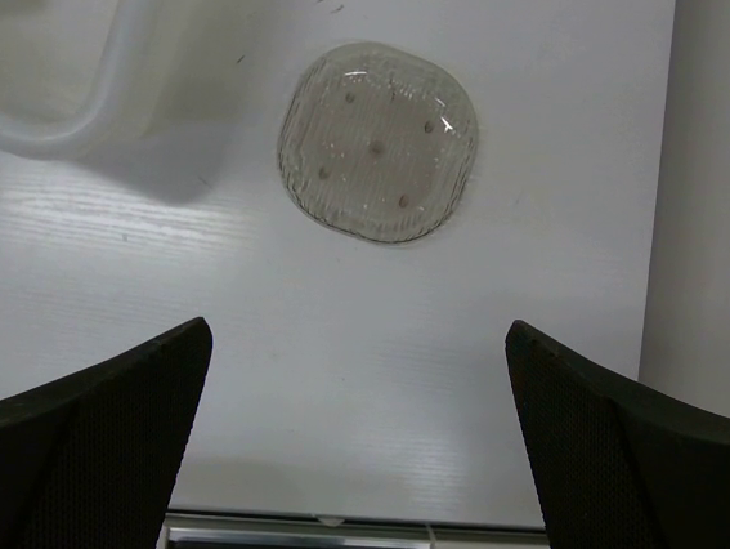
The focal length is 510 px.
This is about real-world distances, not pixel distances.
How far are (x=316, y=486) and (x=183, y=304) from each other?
173 mm

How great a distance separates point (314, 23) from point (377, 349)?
0.26 metres

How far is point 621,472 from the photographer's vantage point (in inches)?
3.07

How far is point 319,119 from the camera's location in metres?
0.39

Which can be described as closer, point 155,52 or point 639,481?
point 639,481

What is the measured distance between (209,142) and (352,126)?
109 millimetres

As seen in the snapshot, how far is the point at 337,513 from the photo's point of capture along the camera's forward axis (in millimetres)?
397

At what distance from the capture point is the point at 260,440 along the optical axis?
1.282ft

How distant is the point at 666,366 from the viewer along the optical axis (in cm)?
42.4

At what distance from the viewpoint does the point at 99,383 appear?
9.4 centimetres

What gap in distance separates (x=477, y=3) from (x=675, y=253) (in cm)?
26.8

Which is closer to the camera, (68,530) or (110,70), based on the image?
(68,530)

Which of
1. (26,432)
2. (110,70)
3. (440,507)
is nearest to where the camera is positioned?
(26,432)

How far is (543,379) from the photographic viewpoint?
114 millimetres

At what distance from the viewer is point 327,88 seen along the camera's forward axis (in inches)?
15.31

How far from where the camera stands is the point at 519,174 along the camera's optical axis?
405 mm

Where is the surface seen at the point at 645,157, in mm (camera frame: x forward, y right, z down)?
(414, 236, -98)

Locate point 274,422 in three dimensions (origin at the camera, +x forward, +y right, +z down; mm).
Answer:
(392, -69, 113)

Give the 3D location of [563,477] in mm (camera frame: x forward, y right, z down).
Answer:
(103, 41, 41)

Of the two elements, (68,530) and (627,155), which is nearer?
(68,530)

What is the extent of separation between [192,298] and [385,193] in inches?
6.59

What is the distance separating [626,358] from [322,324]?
10.01 inches

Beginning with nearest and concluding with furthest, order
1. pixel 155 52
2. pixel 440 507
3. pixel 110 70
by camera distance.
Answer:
pixel 110 70 → pixel 155 52 → pixel 440 507
